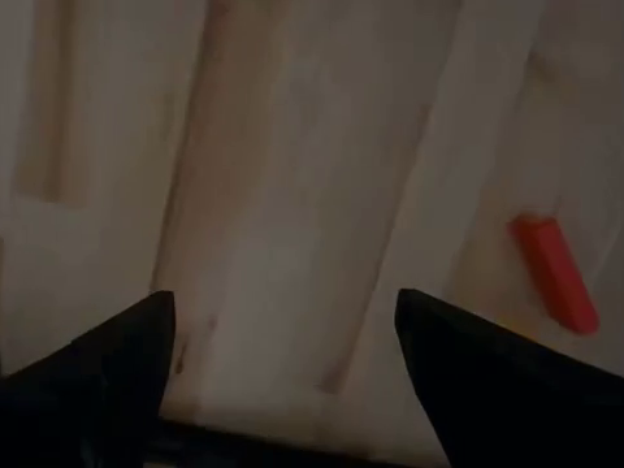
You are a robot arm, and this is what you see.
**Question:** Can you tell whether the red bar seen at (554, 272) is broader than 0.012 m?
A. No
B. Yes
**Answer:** B.

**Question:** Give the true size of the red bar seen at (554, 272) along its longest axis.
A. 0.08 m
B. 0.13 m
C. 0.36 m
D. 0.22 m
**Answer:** A.

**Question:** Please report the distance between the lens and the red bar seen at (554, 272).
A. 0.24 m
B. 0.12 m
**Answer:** A.

